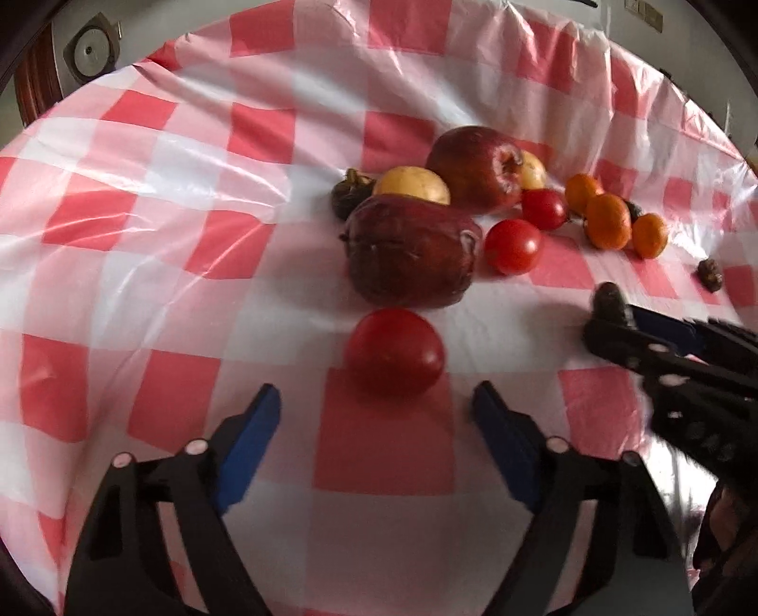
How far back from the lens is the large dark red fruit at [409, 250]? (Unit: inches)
Roughly 4.4 inches from the viewpoint.
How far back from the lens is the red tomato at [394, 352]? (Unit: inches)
Roughly 4.0 inches from the viewpoint.
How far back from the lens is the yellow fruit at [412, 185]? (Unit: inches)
Roughly 5.8 inches from the viewpoint.
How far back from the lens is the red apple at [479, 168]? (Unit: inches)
Roughly 6.0 inches from the viewpoint.
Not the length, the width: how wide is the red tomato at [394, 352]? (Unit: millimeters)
About 38 millimeters, judging by the image.
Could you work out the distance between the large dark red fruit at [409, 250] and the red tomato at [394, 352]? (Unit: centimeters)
I get 4.0 centimeters.
